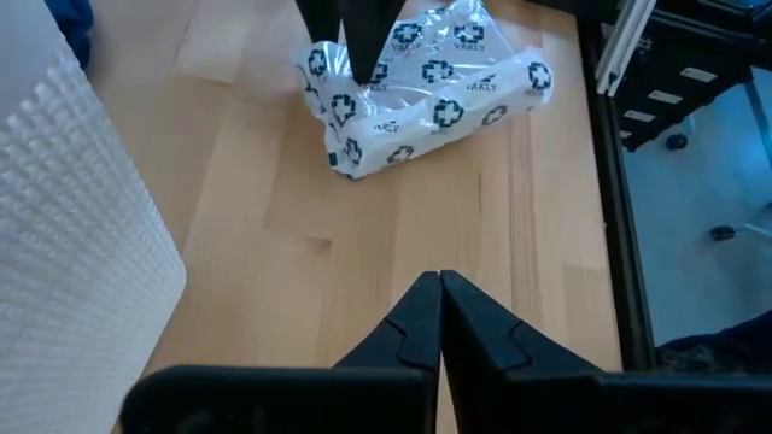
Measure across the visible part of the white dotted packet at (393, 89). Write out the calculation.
Actual span: about 16.3 cm
Edge pixels: (318, 117), (509, 46)
Span in the image = sqrt((509 - 318)^2 + (117 - 46)^2) = 204 px
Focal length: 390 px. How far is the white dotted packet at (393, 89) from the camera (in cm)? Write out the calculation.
Depth = focal length * actual span / span in the image = 390 * 16.3 / 204 = 31.2 cm
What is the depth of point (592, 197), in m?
0.345
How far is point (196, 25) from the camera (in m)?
0.311
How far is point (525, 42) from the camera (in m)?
0.394
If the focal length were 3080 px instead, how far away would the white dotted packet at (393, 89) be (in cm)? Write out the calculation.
Depth = focal length * actual span / span in the image = 3080 * 16.3 / 204 = 246.1 cm
